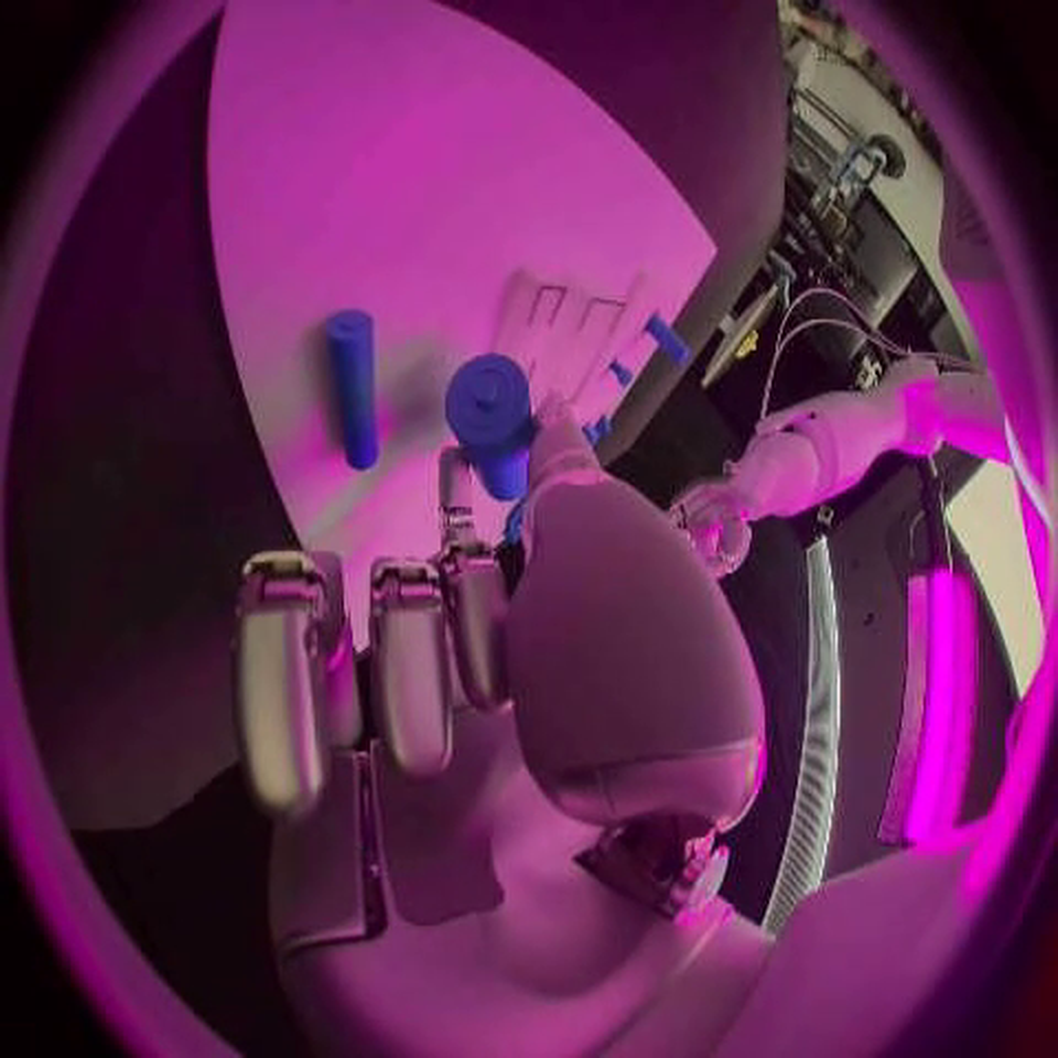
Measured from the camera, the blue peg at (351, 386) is 0.077 metres away.
